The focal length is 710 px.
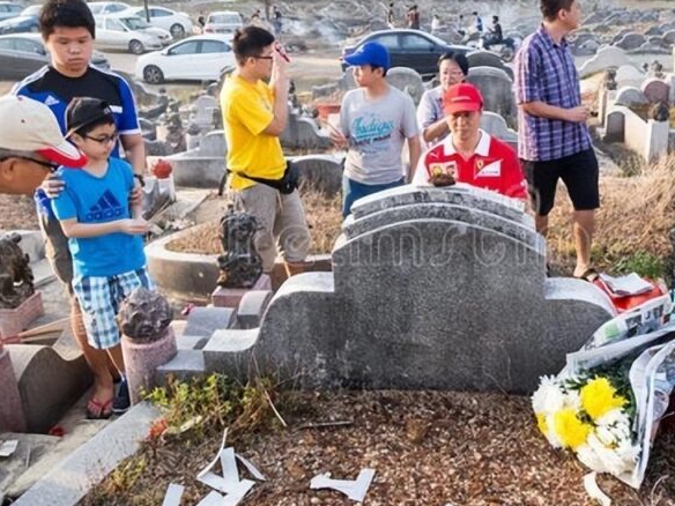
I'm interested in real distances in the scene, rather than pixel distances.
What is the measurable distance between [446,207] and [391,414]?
1.06 m

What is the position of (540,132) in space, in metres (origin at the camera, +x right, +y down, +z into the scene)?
(1.33, -0.79, 4.47)

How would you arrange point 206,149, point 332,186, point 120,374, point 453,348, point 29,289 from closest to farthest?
point 453,348 → point 120,374 → point 29,289 → point 332,186 → point 206,149

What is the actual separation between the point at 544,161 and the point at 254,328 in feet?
7.05

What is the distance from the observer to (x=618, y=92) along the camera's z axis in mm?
11525

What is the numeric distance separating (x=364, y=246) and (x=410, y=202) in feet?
1.02

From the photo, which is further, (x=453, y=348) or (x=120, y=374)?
(x=120, y=374)

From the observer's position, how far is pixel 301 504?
118 inches

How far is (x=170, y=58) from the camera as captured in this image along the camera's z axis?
2046 cm

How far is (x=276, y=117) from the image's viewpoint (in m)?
4.38

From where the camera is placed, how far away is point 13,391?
13.5 ft

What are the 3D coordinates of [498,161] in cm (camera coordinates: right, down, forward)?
(92, -53, 395)

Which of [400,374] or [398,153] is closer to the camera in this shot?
[400,374]

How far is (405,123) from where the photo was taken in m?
4.78

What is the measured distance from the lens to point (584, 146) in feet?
14.8

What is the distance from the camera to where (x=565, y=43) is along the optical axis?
458 centimetres

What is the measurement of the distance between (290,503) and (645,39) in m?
24.1

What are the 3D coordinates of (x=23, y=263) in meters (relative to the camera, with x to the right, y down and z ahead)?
(-2.14, 0.07, 5.20)

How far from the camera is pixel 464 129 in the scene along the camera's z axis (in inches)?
154

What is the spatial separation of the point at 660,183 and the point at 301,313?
4.16 metres

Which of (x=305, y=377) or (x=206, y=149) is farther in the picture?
(x=206, y=149)

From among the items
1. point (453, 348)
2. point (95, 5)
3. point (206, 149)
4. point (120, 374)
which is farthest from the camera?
point (95, 5)

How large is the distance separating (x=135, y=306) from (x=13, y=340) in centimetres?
170
